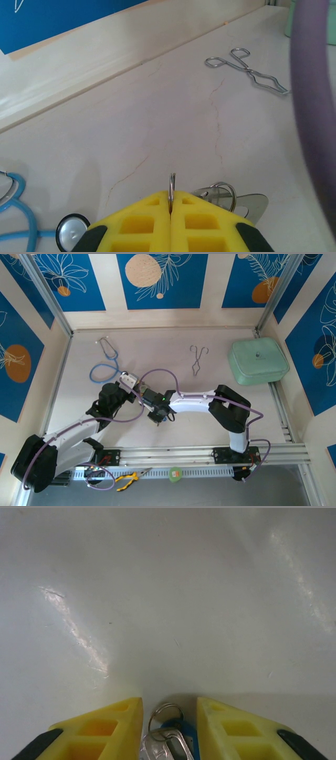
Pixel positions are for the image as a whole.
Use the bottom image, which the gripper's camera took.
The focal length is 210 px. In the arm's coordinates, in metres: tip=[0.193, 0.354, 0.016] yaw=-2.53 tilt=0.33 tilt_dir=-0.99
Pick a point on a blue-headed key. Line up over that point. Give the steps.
Blue-headed key: pixel (185, 732)
Going straight down, the gripper lands at: (169, 705)
Gap right in the picture ≈ 0.007 m
Gap up in the picture ≈ -0.013 m
Picture right, in the arm's axes = (cos(yaw), sin(yaw)) = (cos(-2.53), sin(-2.53)) = (-0.819, -0.574)
Picture up, in the arm's axes = (-sin(yaw), cos(yaw)) = (0.574, -0.819)
Move = gap right * picture right + gap up * picture up = 0.007 * (-0.819, -0.574) + (-0.013) * (0.574, -0.819) = (-0.013, 0.007) m
Goal = tip + move = (0.193, 0.354) + (-0.013, 0.007) = (0.180, 0.361) m
Distance to move = sqrt((-0.013)^2 + 0.007^2) = 0.015 m
Lined up before moving (within 0.02 m)? 0.015 < 0.02, so yes
